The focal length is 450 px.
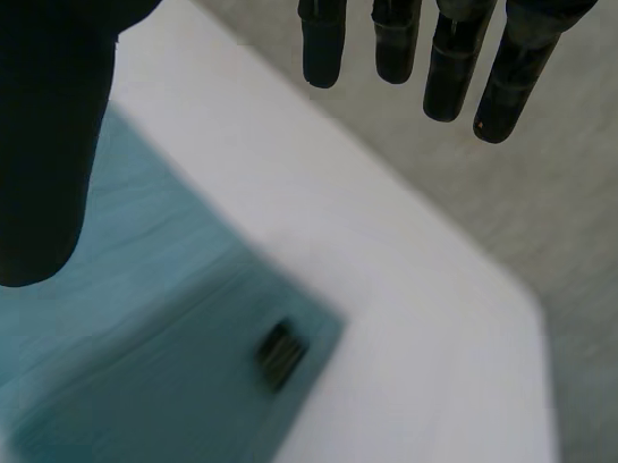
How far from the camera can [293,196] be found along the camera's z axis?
430 millimetres

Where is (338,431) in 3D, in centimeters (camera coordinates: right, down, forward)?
(1.8, 12.0, 26.4)

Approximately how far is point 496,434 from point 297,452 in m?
0.20

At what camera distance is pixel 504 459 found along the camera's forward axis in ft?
1.12

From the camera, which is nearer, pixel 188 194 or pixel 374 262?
pixel 188 194

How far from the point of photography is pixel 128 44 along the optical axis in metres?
0.46

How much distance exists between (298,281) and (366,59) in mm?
404

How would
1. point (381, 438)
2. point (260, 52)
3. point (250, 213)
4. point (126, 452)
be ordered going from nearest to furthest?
point (126, 452) < point (381, 438) < point (250, 213) < point (260, 52)

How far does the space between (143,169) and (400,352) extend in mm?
244

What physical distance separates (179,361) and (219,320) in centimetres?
4.0

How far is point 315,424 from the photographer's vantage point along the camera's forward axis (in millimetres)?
258

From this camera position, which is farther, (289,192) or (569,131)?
(569,131)

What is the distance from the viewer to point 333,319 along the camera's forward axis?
337mm

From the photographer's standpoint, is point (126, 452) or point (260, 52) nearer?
point (126, 452)

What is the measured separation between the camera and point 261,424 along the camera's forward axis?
24.0 centimetres

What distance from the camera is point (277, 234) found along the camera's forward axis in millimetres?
371

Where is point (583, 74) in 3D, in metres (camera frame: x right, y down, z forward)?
(0.327, -0.187, 0.534)

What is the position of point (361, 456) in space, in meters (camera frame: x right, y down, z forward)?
(0.031, 0.134, 0.262)

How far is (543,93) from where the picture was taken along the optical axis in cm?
55.7

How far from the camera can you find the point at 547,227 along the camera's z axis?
61.0cm

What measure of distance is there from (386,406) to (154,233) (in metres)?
0.20

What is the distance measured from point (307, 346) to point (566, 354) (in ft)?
1.76

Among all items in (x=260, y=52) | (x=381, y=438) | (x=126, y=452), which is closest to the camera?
(x=126, y=452)
